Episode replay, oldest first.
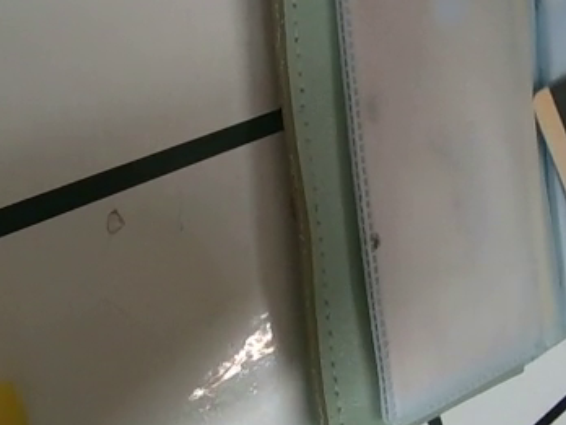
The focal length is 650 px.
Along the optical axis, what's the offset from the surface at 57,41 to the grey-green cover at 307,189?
Depth difference is 20 millimeters.

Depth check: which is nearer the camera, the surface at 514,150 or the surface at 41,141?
The surface at 41,141, it seems.

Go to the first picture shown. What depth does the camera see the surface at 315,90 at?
It's about 117 millimeters away.

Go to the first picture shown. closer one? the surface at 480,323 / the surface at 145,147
I'd say the surface at 145,147.

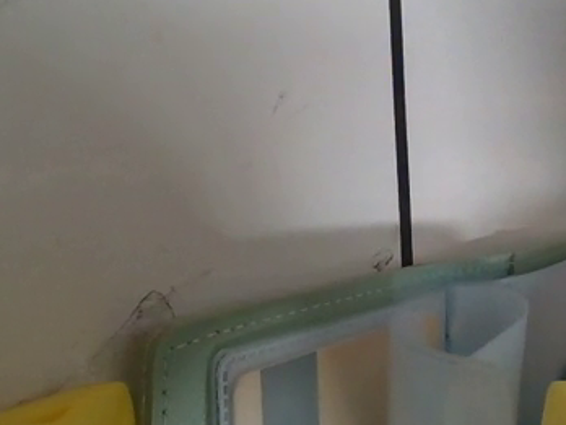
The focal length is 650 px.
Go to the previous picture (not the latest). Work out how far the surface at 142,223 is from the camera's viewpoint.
107 millimeters, roughly.

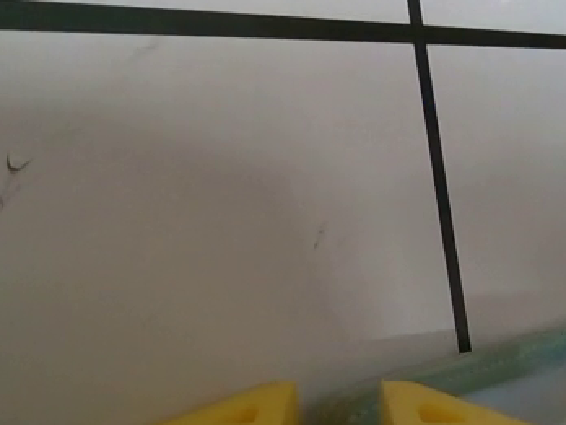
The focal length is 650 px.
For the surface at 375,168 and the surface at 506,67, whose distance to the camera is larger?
the surface at 506,67

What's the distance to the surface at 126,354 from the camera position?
Maybe 88 millimeters.

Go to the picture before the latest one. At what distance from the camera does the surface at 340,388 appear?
The camera is 123 millimeters from the surface at 340,388.

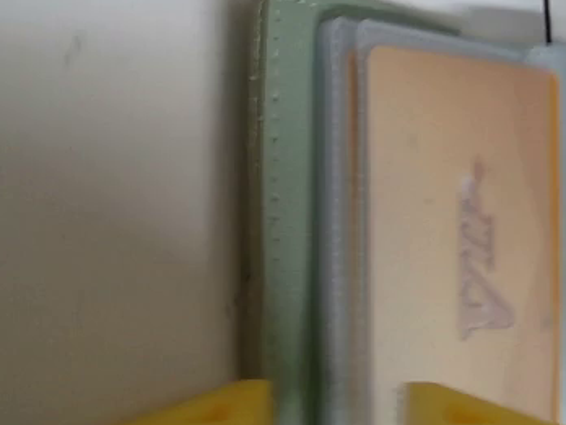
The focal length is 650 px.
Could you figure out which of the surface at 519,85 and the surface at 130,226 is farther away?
My answer is the surface at 519,85.

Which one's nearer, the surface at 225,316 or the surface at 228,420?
The surface at 228,420 sits closer.

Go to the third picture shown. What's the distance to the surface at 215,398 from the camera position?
The camera is 96 millimeters from the surface at 215,398.

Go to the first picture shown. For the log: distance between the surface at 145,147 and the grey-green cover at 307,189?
approx 30 millimeters

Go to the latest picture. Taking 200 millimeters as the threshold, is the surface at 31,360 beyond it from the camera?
nope

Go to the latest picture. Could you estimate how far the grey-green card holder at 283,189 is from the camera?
About 98 millimeters.

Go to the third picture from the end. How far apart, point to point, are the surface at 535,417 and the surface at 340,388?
Best guess: 75 millimeters.

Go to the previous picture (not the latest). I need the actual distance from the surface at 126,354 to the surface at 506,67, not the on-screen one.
Just about 107 millimeters.

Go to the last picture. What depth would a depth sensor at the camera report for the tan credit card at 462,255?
About 112 millimeters.

